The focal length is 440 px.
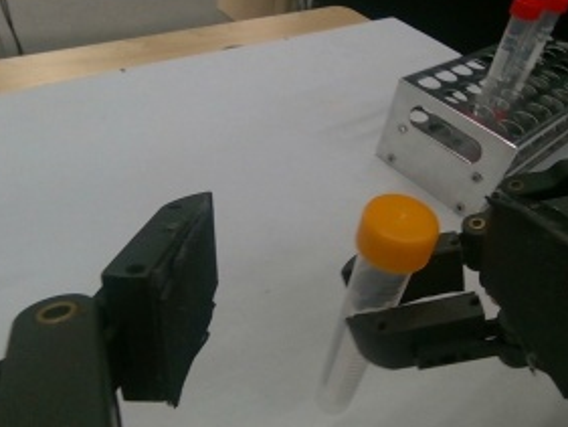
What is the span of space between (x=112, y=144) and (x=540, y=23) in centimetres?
34.1

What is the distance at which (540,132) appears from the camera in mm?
300

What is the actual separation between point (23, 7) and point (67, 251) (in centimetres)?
218.4

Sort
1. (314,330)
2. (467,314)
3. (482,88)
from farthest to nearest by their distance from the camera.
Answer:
(482,88)
(314,330)
(467,314)

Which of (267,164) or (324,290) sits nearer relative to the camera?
(324,290)

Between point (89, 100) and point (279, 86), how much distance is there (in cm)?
17.7

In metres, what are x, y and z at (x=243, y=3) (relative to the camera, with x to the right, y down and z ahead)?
(-0.186, -0.978, 2.053)

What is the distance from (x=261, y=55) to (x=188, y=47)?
0.095 m

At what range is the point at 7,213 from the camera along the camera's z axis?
0.288 meters

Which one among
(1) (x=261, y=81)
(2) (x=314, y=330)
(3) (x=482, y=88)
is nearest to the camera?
(2) (x=314, y=330)

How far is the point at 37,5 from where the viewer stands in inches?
78.79

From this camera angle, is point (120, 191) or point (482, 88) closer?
point (120, 191)

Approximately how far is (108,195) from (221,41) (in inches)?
12.11

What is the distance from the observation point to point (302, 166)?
35.8 cm

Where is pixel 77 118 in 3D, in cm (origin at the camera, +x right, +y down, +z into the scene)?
(-16.8, -7.8, 36.7)

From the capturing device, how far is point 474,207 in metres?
0.326

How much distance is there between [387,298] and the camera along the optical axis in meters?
0.136

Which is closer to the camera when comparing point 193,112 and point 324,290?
point 324,290

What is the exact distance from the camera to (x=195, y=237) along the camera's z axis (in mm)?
86

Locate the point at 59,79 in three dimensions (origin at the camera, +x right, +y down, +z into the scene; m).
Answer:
(-0.218, -0.130, 0.437)

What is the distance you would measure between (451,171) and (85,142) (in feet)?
0.926

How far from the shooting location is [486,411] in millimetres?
228

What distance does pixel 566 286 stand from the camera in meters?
0.072
